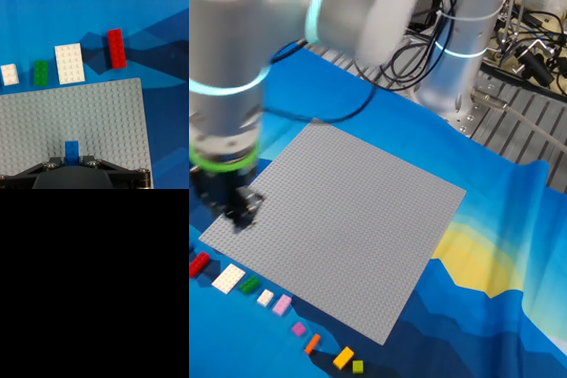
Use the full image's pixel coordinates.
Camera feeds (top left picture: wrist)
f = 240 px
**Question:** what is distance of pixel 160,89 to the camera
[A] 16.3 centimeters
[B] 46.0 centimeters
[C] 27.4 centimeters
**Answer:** C

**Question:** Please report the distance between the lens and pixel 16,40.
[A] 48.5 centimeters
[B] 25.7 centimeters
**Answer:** B

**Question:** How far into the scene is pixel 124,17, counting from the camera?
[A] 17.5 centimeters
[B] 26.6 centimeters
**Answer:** B

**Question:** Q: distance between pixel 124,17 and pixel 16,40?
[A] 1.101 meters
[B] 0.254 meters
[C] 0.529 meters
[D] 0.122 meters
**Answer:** D

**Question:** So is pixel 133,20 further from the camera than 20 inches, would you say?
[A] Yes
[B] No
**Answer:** B

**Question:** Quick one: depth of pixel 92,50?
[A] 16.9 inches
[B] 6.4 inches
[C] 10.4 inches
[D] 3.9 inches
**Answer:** C

